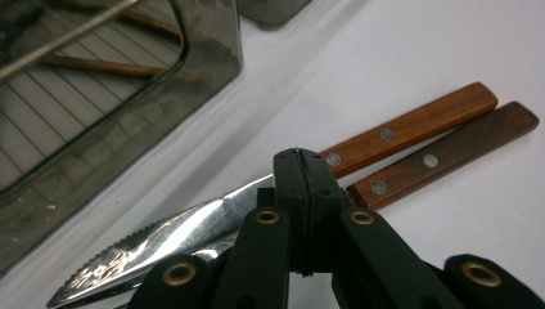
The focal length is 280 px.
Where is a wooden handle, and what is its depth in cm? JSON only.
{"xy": [491, 131], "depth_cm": 12.3}
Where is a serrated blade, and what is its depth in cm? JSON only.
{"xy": [183, 233], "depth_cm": 8.7}
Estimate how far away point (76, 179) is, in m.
0.104
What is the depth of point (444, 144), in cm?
12.0
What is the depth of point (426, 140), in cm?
12.5
